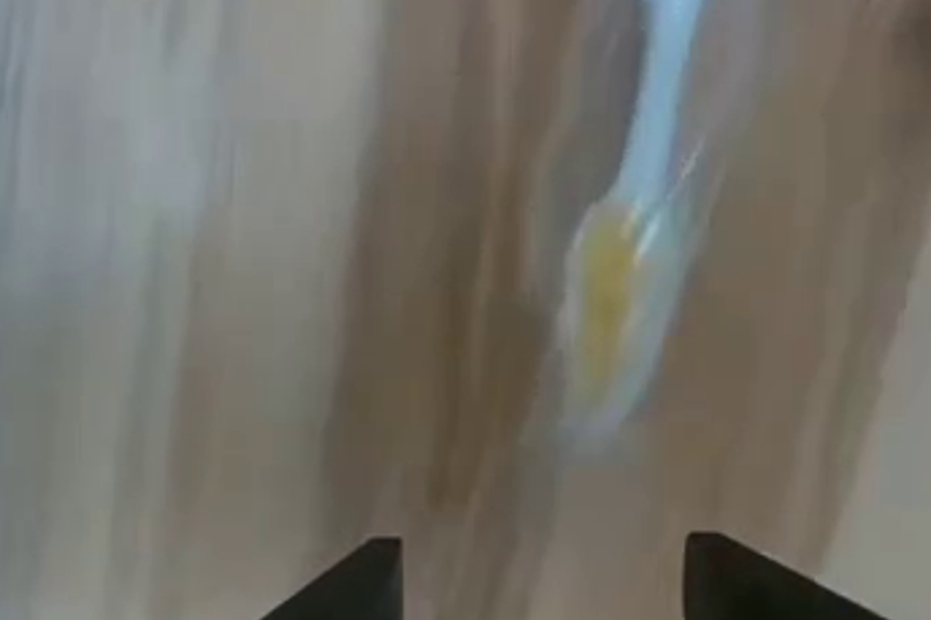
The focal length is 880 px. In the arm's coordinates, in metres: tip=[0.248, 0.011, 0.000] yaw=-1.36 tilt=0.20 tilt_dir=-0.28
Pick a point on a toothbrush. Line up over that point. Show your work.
Toothbrush: at (626, 258)
Going straight down, the gripper lands at: (534, 514)
Offset right in the picture ≈ 0.012 m
Offset up in the picture ≈ 0.036 m
Picture right, in the arm's axes = (cos(yaw), sin(yaw)) = (cos(-1.36), sin(-1.36)) = (0.209, -0.978)
Picture up, in the arm's axes = (-sin(yaw), cos(yaw)) = (0.978, 0.209)
Move = offset right × picture right + offset up × picture up = 0.012 × (0.209, -0.978) + 0.036 × (0.978, 0.209) = (0.038, -0.004) m
Target = tip + move = (0.248, 0.011) + (0.038, -0.004) = (0.286, 0.007) m
Length of the move = √(0.038² + (-0.004)²) = 0.038 m
Already lined up (within 0.02 m)? 0.038 ≥ 0.02, so no
